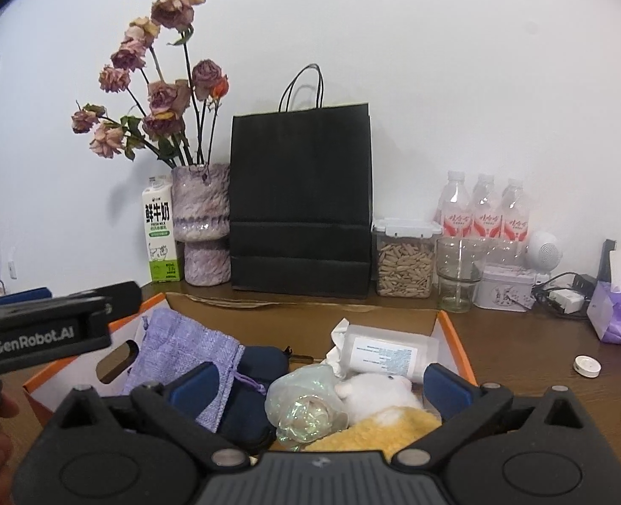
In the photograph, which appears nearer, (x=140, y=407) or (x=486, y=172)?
(x=140, y=407)

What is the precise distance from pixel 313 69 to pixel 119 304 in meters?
0.599

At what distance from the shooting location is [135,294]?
0.540ft

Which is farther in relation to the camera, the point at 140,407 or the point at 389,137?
the point at 389,137

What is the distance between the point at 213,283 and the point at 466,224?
0.501 meters

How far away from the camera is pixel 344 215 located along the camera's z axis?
1.690 feet

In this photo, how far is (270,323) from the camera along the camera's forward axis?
0.341m

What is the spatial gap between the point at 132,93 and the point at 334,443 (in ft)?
3.001

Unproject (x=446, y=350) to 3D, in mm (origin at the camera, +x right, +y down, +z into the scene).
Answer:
(117, 82, 243)

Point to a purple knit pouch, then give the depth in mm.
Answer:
(182, 349), 226 mm

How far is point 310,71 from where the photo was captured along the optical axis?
0.579m

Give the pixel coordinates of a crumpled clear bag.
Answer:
[305, 408]

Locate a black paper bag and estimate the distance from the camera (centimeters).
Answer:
(301, 205), 53.4 centimeters

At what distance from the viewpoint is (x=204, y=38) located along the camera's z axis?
23.97 inches

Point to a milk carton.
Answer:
[161, 235]

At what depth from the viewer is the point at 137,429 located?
0.070 meters

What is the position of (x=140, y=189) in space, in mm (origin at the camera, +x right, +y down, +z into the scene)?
(-446, -176, 737)

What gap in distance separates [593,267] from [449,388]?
2.362 ft

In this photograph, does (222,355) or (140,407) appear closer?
(140,407)

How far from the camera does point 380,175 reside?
598 mm

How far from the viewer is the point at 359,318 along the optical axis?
31.8cm

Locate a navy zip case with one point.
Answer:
[258,378]

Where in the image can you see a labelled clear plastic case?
(384, 352)
